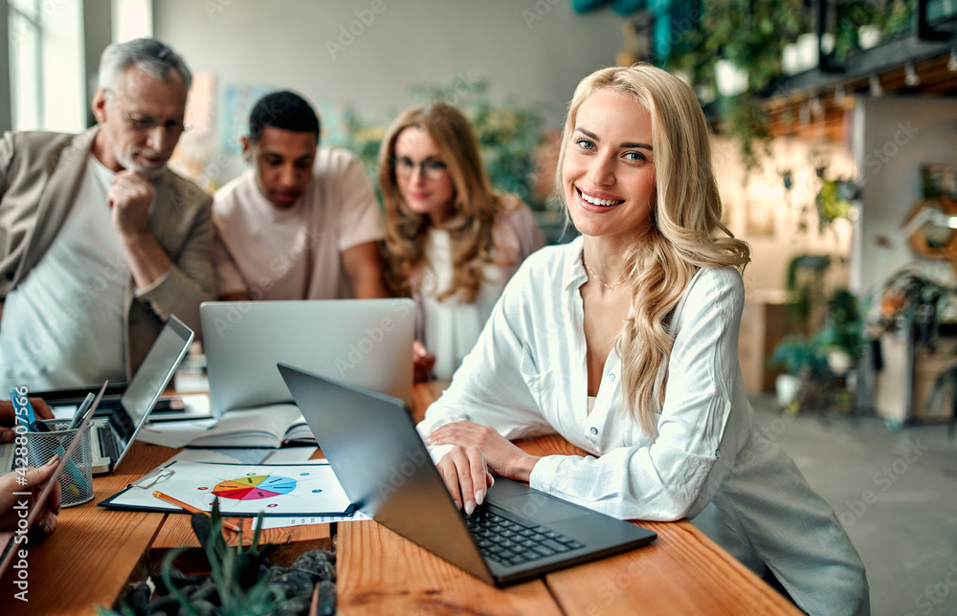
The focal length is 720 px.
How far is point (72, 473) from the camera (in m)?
1.066
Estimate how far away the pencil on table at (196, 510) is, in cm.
105.8
